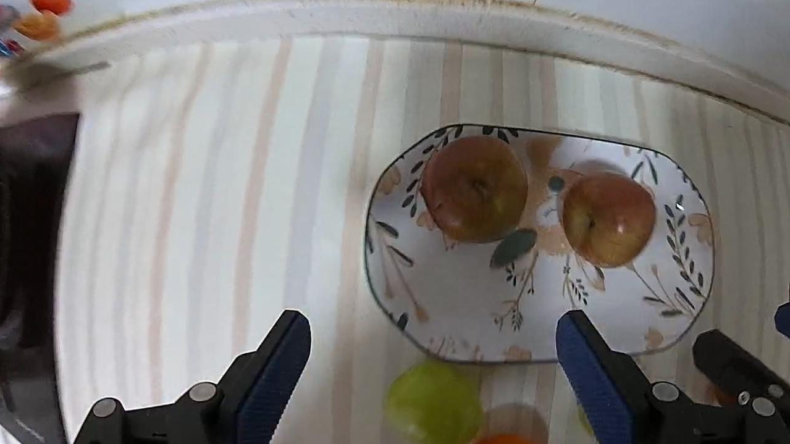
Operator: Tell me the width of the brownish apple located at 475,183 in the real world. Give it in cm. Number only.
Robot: 6.0
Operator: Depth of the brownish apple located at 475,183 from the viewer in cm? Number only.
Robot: 21.0
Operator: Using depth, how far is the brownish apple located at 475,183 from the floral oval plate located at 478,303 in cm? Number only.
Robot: 8.9
